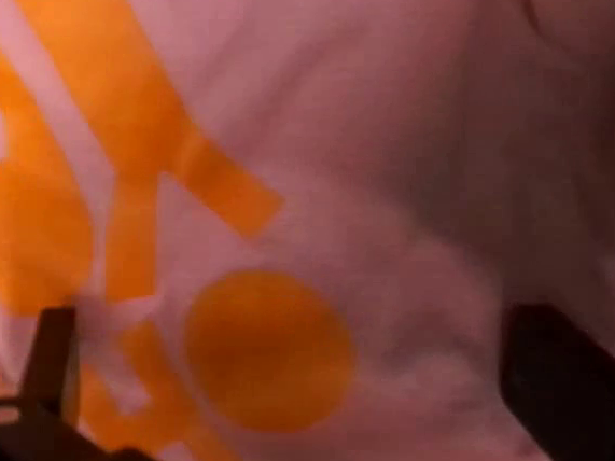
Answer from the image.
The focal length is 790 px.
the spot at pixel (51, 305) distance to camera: 166 millimetres
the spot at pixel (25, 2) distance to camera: 161 millimetres
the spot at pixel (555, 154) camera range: 174 millimetres
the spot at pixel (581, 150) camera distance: 174 millimetres
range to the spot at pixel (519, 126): 174 millimetres
